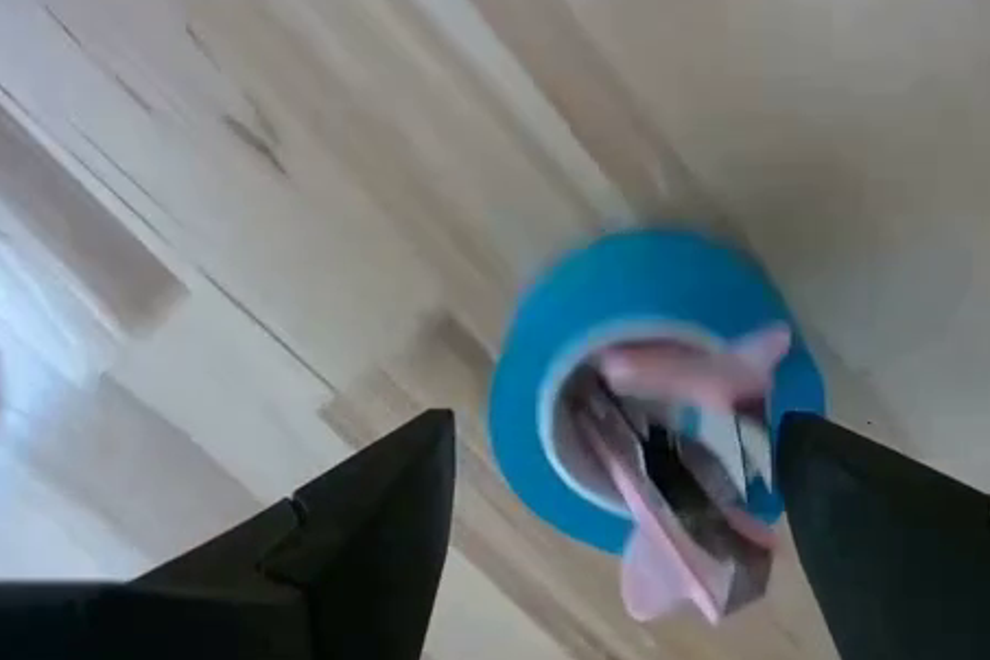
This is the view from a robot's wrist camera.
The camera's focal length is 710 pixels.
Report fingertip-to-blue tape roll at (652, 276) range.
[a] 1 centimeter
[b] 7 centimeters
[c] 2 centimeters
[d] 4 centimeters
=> [d]
